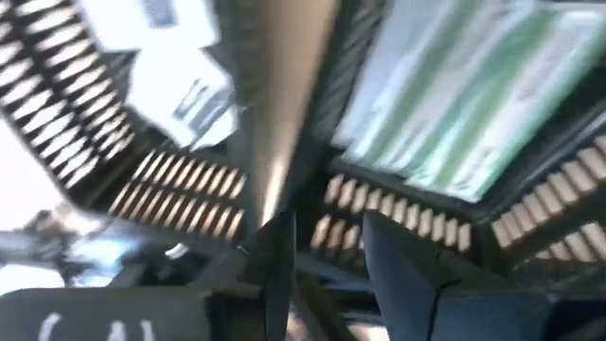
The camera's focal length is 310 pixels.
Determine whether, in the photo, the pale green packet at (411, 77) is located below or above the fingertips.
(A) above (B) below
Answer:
A
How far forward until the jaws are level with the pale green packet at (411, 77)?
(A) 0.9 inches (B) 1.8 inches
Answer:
A
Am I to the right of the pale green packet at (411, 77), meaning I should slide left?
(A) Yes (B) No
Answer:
B
